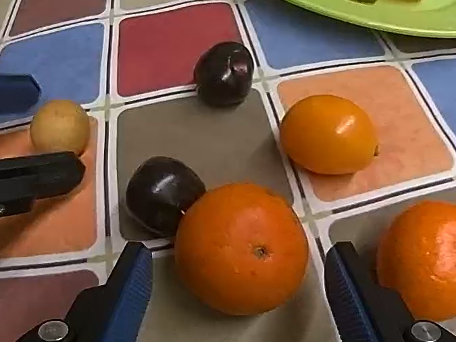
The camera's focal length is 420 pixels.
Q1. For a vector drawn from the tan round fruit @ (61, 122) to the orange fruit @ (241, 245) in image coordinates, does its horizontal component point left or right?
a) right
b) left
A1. a

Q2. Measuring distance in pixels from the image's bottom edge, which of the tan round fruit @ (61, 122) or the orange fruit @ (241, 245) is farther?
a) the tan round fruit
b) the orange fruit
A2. a

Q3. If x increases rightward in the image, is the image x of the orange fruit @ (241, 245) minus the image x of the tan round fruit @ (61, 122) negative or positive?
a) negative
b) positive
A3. b

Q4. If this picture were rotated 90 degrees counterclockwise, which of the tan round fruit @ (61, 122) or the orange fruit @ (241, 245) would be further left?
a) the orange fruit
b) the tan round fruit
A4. b

